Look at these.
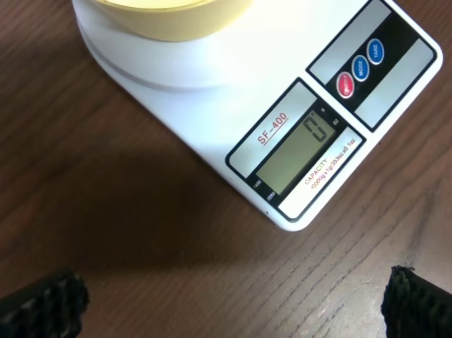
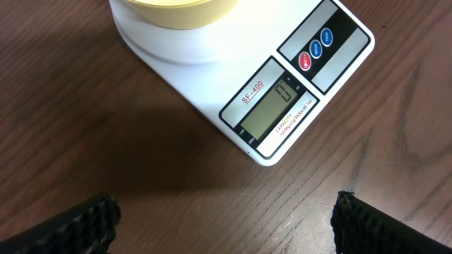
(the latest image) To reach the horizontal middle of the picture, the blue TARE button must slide left.
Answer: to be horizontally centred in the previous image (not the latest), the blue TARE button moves left.
